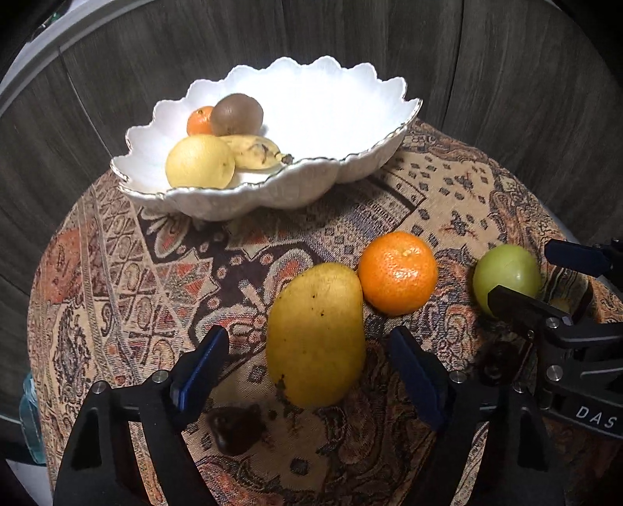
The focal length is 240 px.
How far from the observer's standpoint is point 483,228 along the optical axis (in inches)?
6.15

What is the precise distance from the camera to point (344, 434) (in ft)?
0.334

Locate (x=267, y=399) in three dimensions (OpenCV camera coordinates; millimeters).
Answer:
(-23, 74, 115)

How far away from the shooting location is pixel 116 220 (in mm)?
199

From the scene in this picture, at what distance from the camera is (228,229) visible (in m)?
0.177

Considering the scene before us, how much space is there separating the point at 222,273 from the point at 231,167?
81 mm

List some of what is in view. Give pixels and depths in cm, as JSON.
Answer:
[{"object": "white scalloped ceramic bowl", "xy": [312, 182], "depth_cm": 12.0}, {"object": "brown kiwi-like fruit", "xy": [238, 115], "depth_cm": 18.7}, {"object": "long yellow-green mango", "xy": [315, 334], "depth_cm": 9.9}, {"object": "spotted banana", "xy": [256, 152], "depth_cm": 17.6}, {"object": "round yellow citrus", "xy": [200, 161], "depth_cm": 14.6}, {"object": "bright orange mandarin", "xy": [397, 273], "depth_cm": 11.2}]

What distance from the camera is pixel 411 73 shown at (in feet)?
0.852

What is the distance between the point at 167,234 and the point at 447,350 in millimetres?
226

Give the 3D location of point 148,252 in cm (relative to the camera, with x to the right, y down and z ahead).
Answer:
(-13.7, -1.0, 17.3)

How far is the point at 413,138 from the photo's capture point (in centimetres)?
21.8

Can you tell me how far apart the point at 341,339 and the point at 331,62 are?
31.1cm

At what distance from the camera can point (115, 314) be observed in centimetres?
14.4

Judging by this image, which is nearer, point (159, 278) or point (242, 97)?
point (159, 278)

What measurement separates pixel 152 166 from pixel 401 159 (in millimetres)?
240

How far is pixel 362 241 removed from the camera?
0.528 ft

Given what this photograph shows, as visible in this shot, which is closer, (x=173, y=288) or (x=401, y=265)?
(x=401, y=265)

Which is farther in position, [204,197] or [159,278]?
[159,278]
